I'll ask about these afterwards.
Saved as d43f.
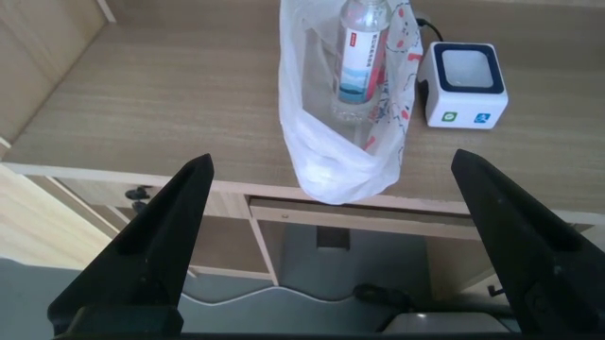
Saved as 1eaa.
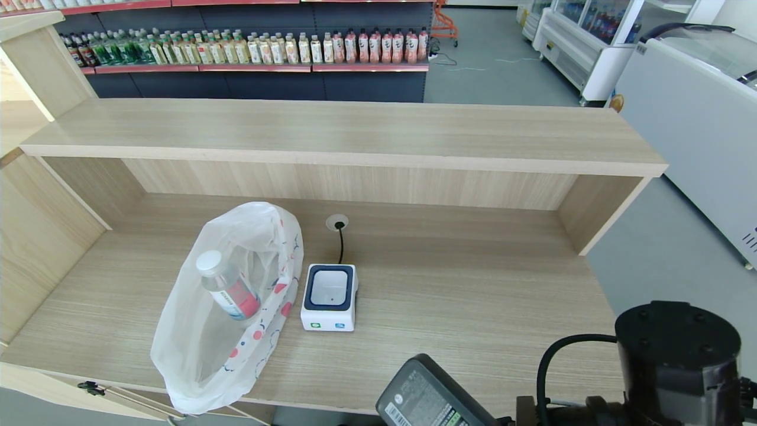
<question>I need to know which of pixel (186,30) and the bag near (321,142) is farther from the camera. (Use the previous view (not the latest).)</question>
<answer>pixel (186,30)</answer>
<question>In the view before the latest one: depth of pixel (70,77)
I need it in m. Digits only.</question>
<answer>0.493</answer>
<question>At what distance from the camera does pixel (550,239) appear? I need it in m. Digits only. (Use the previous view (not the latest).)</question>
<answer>0.084</answer>
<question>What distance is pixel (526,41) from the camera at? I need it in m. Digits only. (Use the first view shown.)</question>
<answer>0.540</answer>
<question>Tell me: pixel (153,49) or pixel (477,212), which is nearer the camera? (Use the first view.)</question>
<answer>pixel (477,212)</answer>
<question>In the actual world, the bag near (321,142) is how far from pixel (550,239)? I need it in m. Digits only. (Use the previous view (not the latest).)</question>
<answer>0.219</answer>
